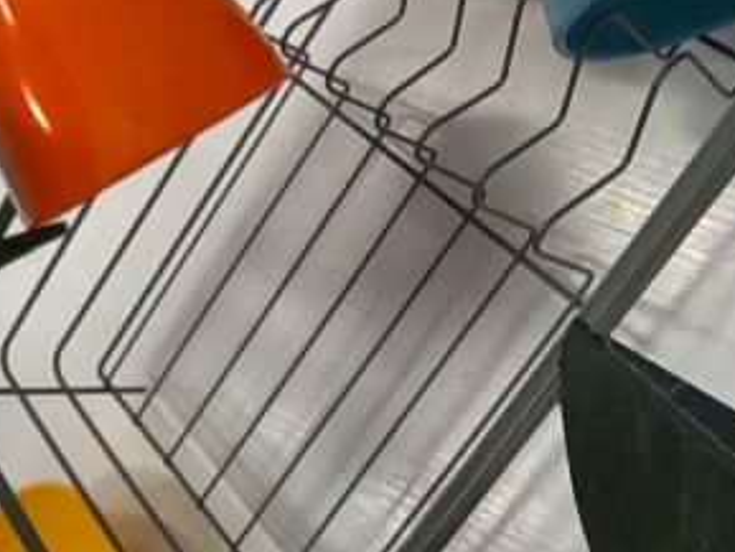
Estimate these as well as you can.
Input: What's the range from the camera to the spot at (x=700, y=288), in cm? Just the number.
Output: 39.1
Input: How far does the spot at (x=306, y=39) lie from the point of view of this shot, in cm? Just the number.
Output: 49.3
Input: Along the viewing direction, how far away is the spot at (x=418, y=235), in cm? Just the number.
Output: 45.7
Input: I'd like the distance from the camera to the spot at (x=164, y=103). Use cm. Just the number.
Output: 31.8
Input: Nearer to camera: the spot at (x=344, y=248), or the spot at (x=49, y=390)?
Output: spot at (x=344, y=248)
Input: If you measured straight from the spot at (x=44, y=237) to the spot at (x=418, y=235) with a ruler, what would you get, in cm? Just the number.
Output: 17.5
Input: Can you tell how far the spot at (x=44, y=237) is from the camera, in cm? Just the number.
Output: 34.9
